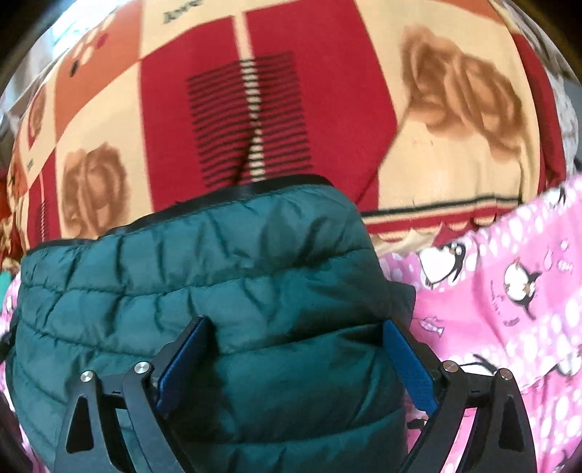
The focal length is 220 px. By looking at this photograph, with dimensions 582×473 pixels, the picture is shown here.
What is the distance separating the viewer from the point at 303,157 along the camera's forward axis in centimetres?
18.5

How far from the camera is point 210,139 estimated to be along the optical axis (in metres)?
0.183

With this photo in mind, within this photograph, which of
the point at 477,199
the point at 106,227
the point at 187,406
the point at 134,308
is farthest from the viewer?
the point at 106,227

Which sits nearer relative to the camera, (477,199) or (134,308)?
(134,308)

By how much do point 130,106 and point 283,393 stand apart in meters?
0.317

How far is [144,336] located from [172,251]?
0.179 feet

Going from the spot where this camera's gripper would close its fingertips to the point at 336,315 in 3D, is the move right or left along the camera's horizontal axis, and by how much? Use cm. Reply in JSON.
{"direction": "right", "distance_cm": 1.9}

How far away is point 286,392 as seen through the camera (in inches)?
3.41

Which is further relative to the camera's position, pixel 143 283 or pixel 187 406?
pixel 143 283

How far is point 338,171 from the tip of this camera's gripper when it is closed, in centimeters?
13.3

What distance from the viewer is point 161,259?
124 millimetres

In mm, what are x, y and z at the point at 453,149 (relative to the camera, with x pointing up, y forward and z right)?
(113, 168, 167)

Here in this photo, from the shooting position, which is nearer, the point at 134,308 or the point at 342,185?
the point at 134,308

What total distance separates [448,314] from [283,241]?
162mm

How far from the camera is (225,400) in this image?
0.280ft

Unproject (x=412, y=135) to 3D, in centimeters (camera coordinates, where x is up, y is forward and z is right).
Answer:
(11.9, 17.1, 11.6)

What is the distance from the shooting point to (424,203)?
0.609 ft

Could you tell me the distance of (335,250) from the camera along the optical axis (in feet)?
0.389

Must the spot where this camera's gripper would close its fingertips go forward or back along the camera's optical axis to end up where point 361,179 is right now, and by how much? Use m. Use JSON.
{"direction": "forward", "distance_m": 0.057}

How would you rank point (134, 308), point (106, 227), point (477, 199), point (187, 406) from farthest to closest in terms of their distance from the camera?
point (106, 227) > point (477, 199) > point (134, 308) > point (187, 406)

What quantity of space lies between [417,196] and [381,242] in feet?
0.194

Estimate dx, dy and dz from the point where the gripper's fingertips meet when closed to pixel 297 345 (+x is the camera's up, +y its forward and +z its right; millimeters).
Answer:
(-5, -29, 1)

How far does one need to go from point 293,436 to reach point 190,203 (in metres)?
0.150

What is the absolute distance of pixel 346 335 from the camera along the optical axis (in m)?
0.102

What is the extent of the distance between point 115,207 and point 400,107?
0.339m

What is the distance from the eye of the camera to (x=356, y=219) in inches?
4.88

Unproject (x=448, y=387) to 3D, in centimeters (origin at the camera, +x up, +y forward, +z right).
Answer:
(-4.6, 5.5, 5.5)
